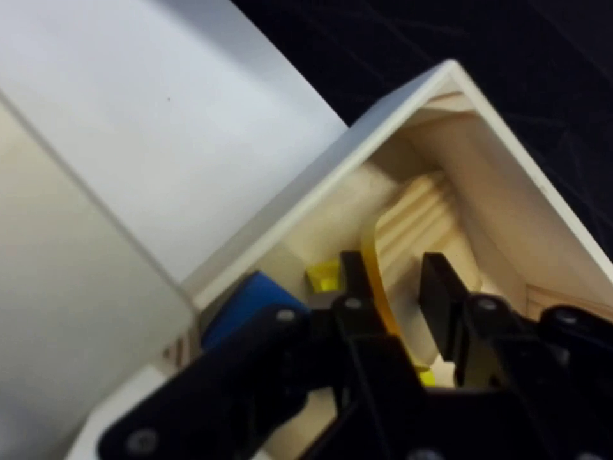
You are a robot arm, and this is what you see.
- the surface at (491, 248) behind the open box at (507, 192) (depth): 1.9 in
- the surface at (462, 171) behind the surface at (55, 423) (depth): 4.5 in
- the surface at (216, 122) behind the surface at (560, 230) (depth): 1.2 in
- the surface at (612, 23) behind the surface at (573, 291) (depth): 36.4 in
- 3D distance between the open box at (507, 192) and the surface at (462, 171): 0.8 in
